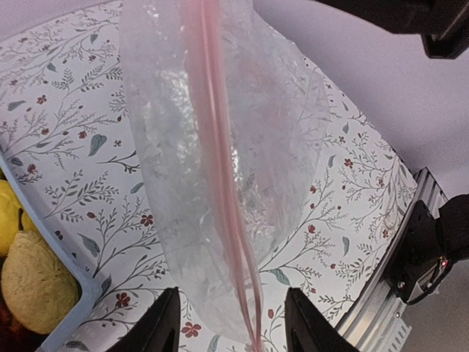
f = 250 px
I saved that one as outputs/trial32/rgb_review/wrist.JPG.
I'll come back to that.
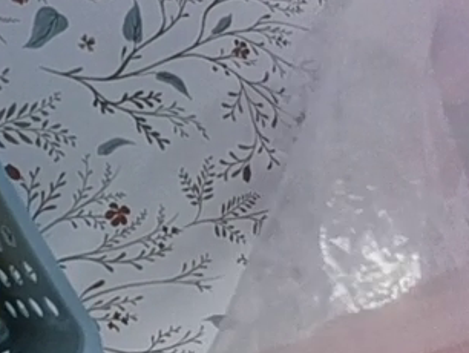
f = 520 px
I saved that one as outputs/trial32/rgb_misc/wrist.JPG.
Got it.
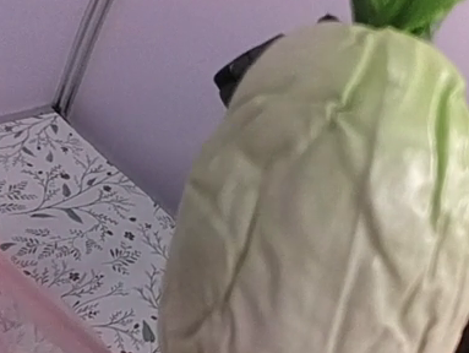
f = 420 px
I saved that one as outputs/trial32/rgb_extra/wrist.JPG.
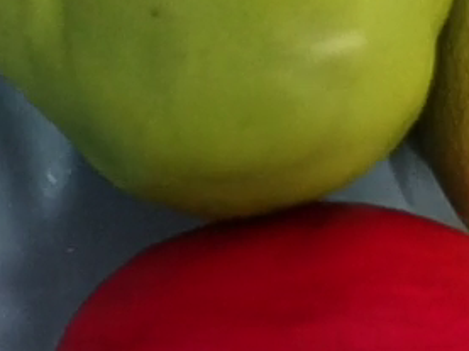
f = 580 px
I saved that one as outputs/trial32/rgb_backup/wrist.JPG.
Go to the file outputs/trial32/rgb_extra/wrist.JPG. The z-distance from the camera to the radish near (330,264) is 5.3 centimeters.
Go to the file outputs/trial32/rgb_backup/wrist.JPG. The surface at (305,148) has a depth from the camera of 6.3 centimeters.
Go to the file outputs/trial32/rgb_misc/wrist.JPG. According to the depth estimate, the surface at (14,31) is 26.2 centimeters from the camera.
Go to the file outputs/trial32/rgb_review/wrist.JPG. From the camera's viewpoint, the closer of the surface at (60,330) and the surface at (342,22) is the surface at (60,330).
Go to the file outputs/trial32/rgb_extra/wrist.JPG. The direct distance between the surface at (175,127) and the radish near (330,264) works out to 68.9 centimeters.
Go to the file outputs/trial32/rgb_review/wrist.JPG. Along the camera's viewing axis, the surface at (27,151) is 23.9 centimeters out.
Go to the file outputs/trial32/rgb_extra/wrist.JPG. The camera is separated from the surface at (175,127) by 72.6 centimeters.
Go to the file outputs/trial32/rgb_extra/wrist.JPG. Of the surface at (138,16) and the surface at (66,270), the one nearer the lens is the surface at (66,270).
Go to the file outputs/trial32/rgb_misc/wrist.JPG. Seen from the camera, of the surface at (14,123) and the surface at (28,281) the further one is the surface at (14,123).
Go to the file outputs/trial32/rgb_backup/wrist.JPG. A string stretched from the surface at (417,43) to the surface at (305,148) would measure 1.8 centimeters.
